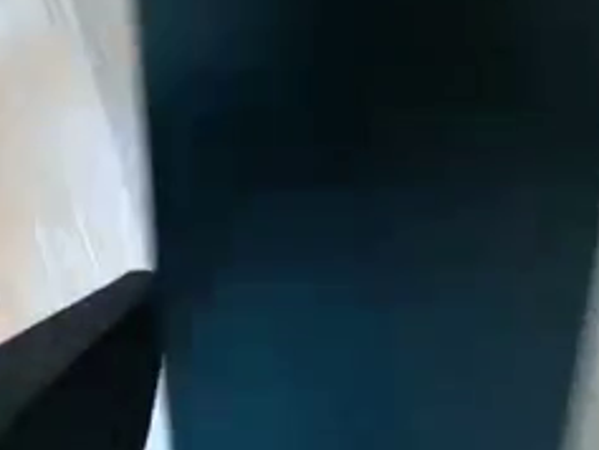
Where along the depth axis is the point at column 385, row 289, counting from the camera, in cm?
14.9
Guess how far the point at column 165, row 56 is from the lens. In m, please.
0.130
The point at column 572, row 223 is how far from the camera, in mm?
141
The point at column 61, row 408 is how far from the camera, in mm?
73
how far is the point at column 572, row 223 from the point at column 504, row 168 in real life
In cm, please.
1.6
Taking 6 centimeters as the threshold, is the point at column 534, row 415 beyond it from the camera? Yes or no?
yes
